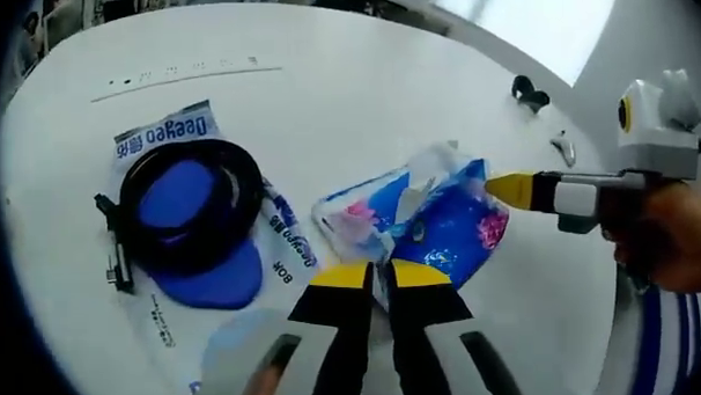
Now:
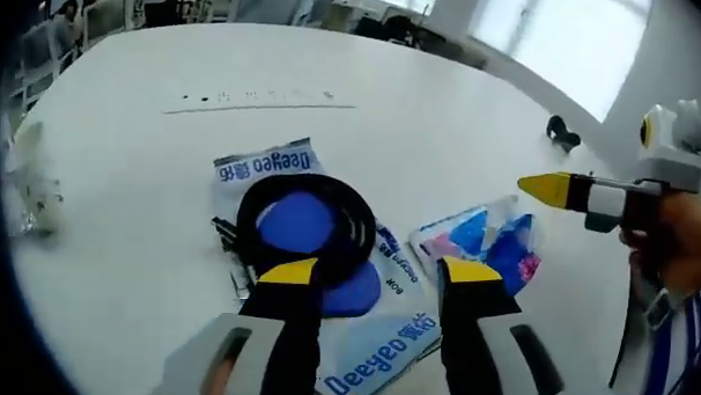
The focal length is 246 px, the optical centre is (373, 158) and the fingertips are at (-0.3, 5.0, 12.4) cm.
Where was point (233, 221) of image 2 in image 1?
[115, 198]
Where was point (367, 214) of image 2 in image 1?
[255, 180]
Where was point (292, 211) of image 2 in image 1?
[175, 182]
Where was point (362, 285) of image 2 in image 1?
[241, 270]
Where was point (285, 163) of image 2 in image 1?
[179, 131]
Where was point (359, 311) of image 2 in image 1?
[233, 302]
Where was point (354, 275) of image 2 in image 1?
[231, 255]
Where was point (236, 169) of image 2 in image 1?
[131, 144]
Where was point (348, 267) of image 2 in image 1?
[224, 244]
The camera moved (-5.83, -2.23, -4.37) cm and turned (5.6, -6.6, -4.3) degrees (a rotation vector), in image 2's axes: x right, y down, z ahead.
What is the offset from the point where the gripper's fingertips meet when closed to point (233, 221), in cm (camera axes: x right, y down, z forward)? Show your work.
In image 1: (115, 198)
Lens distortion: too large to triangulate
Depth by eye ≈ 16.0 cm
Right of the camera ≈ -10.6 cm
Down from the camera ≈ 4.8 cm
From the fingertips = (right, down, depth) - fingertips = (-10.6, 4.8, 16.0) - (-0.3, 5.0, 12.4) = (-10.3, -0.2, 3.6) cm
Between the fingers? no
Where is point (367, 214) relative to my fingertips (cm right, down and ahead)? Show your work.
In image 1: (255, 180)
Lens distortion: too large to triangulate
Depth by eye ≈ 19.9 cm
Right of the camera = (x - centre x) · depth / focal length = (367 - 373) · 19.9 / 246 = -0.5 cm
Down from the camera = (y - centre y) · depth / focal length = (214 - 158) · 19.9 / 246 = 4.5 cm
From the fingertips = (right, down, depth) - fingertips = (-0.5, 4.5, 19.9) - (-0.3, 5.0, 12.4) = (-0.2, -0.5, 7.5) cm
Between the fingers? no
